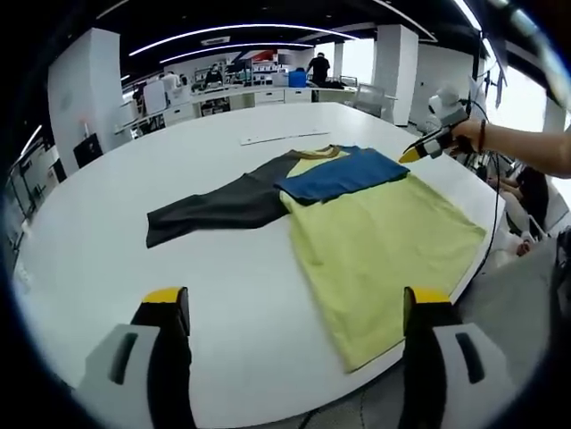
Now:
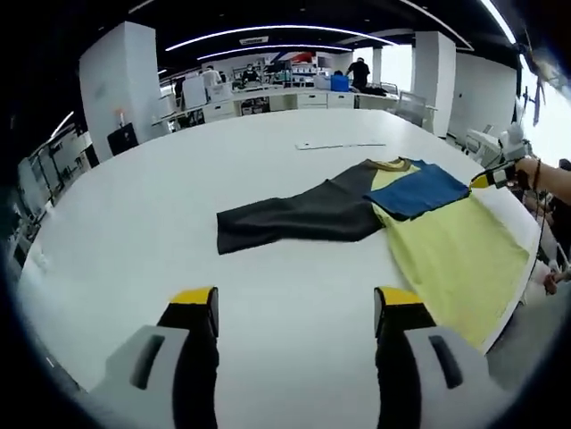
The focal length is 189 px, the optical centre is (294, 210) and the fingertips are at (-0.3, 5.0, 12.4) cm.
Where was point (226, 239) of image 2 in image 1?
[153, 235]
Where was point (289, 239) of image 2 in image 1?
[199, 230]
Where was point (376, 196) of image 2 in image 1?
[287, 183]
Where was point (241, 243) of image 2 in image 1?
[162, 237]
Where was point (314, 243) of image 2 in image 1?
[220, 232]
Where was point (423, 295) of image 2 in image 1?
[318, 276]
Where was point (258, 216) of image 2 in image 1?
[178, 212]
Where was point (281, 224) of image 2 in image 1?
[193, 217]
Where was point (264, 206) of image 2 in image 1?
[184, 203]
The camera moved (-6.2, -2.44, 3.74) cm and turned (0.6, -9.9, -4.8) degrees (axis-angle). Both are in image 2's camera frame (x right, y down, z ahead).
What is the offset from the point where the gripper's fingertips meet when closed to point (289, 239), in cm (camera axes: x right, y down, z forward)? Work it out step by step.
Same point in image 1: (199, 230)
Lens distortion: too large to triangulate
Depth by eye ≈ 25.4 cm
Right of the camera = (x − centre x) × depth ÷ focal length = (289 − 294) × 25.4 ÷ 189 = -0.7 cm
Down from the camera = (y − centre y) × depth ÷ focal length = (239 − 210) × 25.4 ÷ 189 = 3.9 cm
Offset = (right, down, depth) − fingertips = (-0.7, 3.9, 25.4) − (-0.3, 5.0, 12.4) = (-0.4, -1.1, 13.0) cm
Between the fingers? no
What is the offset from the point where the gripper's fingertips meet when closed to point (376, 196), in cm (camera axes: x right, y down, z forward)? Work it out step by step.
Same point in image 1: (287, 183)
Lens distortion: too large to triangulate
Depth by eye ≈ 30.7 cm
Right of the camera ≈ 14.5 cm
Down from the camera ≈ -2.4 cm
Offset = (right, down, depth) − fingertips = (14.5, -2.4, 30.7) − (-0.3, 5.0, 12.4) = (14.8, -7.4, 18.3) cm
Between the fingers? no
